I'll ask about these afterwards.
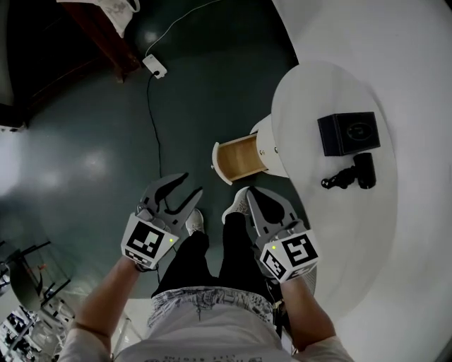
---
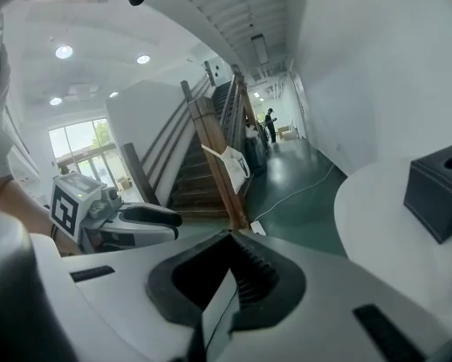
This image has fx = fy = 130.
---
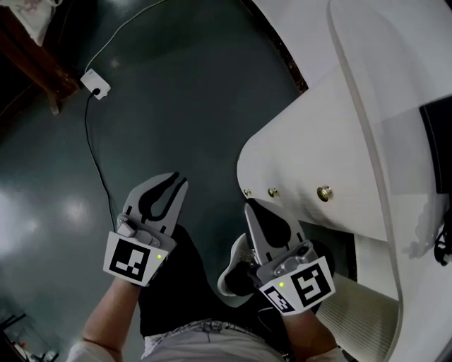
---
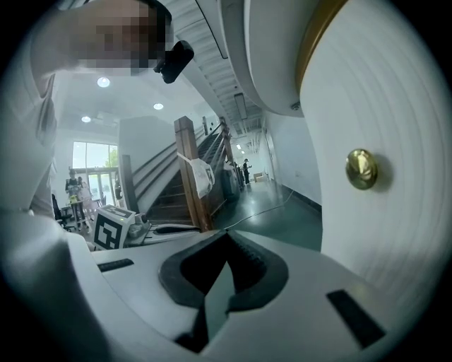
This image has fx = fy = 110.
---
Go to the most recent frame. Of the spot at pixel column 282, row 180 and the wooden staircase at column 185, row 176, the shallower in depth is the wooden staircase at column 185, row 176.
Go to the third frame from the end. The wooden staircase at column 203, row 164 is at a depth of 218 cm.
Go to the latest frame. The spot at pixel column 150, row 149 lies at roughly 205 cm from the camera.
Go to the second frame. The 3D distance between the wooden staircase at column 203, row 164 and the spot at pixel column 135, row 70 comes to 656 cm.
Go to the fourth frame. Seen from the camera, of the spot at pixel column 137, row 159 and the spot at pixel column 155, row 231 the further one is the spot at pixel column 137, row 159.
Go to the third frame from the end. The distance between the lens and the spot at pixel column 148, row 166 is 193 cm.
